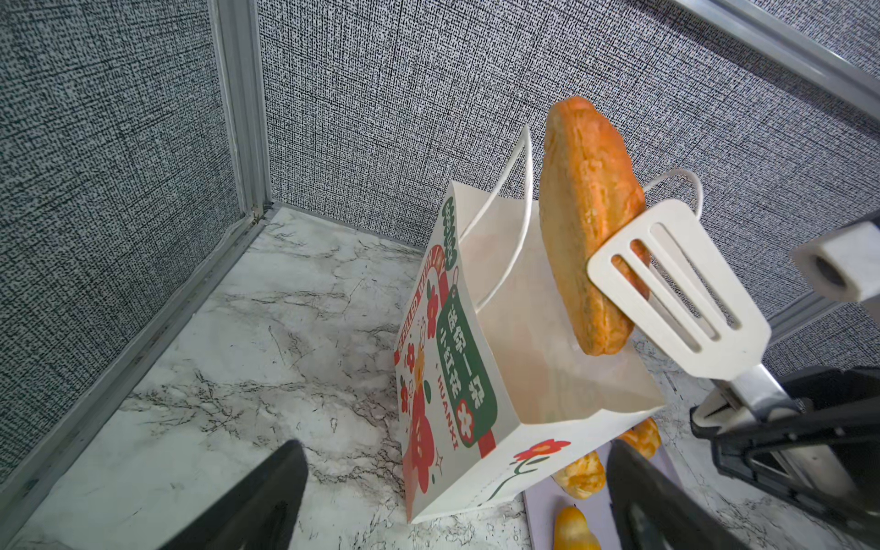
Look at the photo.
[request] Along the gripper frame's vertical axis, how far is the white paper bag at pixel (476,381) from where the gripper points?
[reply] 49 mm down
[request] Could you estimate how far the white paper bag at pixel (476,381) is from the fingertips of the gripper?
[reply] approximately 95 mm
